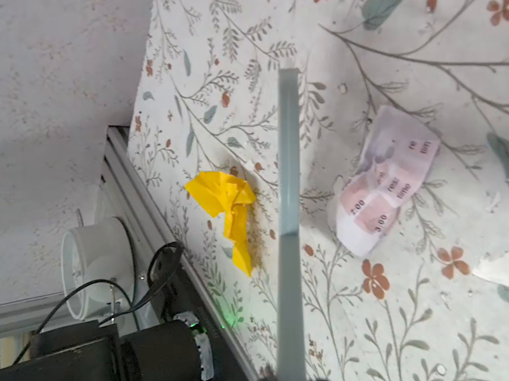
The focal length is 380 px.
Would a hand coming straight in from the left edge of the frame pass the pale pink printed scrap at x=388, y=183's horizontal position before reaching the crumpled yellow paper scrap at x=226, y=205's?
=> No.
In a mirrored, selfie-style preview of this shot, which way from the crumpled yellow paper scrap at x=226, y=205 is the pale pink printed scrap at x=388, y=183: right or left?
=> Left.
